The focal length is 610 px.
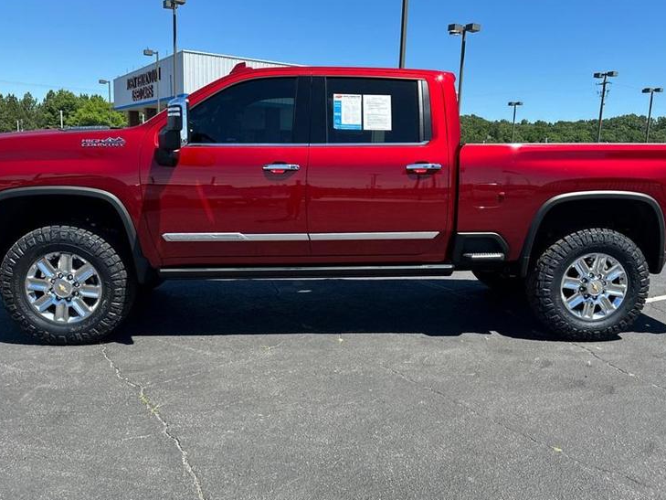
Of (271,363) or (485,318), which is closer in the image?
(271,363)

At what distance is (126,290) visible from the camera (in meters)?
4.62

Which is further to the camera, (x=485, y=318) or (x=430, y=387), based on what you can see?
(x=485, y=318)

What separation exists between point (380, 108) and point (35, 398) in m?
3.14

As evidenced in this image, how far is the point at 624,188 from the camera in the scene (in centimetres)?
474

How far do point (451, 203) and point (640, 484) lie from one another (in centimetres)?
247

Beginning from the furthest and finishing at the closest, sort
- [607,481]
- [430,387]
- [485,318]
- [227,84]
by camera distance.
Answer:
1. [485,318]
2. [227,84]
3. [430,387]
4. [607,481]

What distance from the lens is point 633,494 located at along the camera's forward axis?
2.68 meters

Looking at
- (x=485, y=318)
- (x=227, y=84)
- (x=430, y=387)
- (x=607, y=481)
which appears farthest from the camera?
(x=485, y=318)

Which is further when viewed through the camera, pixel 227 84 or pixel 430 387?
pixel 227 84

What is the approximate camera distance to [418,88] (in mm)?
4817

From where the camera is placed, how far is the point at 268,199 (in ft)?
14.9

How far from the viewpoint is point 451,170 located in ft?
15.4

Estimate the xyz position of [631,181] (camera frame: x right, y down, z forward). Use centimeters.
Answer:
(233, -53, 472)

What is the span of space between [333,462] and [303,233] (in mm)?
2079

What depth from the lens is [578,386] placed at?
3.95 meters

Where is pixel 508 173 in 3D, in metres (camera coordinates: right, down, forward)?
(1.35, -0.59, 4.67)

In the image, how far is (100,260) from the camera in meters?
4.52

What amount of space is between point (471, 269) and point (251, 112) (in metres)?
2.13

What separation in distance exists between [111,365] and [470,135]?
35.9 feet

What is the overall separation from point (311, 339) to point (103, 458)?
84.6 inches

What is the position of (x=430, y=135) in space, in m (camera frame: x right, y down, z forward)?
(0.76, -0.88, 4.71)

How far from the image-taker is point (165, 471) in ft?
9.32
